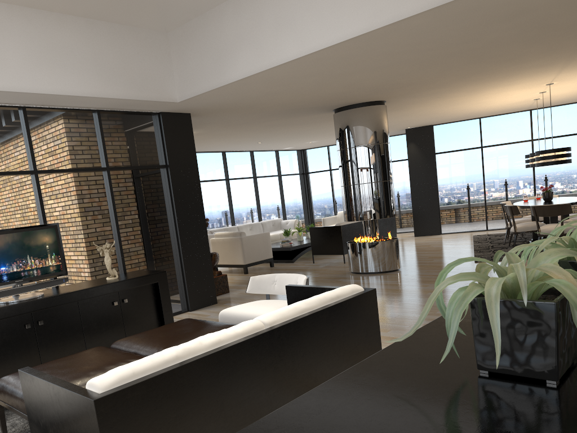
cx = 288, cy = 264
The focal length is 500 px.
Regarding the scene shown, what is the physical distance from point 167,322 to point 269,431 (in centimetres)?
530

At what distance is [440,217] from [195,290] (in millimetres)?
7820

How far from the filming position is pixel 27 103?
530cm

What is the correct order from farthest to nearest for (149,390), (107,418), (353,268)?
(353,268) → (149,390) → (107,418)

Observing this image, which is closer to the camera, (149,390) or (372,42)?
(149,390)

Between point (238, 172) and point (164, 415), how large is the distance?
37.1 feet

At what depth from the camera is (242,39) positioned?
5.24 m

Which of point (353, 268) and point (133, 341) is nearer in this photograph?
point (133, 341)

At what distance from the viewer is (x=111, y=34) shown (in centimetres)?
550

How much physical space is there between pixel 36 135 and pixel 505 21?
16.2ft

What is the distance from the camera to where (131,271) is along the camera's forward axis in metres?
6.41

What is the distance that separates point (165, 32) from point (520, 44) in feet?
13.3

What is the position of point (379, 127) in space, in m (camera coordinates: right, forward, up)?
(1.44, 7.85, 2.16)

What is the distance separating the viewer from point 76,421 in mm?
2093

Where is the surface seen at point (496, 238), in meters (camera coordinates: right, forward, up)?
(4.40, 10.54, 0.54)

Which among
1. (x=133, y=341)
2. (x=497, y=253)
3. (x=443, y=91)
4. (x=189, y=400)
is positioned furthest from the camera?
(x=443, y=91)

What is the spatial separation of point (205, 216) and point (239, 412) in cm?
1011

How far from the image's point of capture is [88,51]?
5314 millimetres

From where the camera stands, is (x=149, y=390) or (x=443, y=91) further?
(x=443, y=91)

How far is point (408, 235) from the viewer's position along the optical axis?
43.6 feet

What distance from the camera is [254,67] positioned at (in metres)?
5.19

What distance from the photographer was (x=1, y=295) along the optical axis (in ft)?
15.9

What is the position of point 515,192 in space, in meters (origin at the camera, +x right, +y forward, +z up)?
(5.45, 11.95, 1.72)
